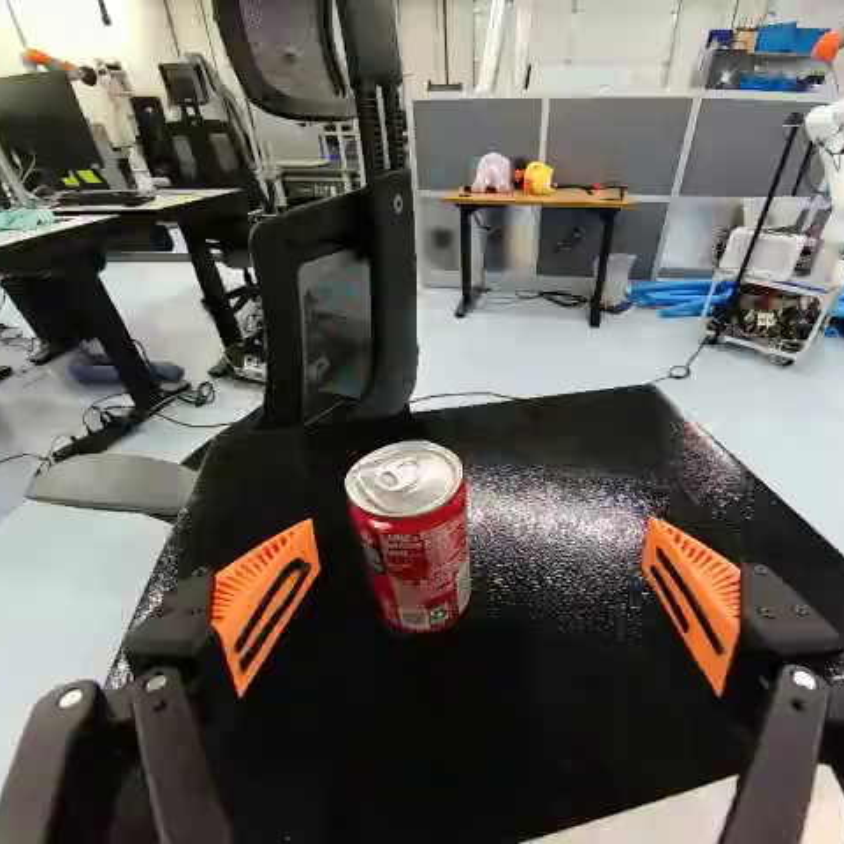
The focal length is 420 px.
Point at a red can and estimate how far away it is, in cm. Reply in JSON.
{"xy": [408, 547], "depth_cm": 19.4}
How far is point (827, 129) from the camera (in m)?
1.733
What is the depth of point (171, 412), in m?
1.956
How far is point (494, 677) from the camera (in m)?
0.229
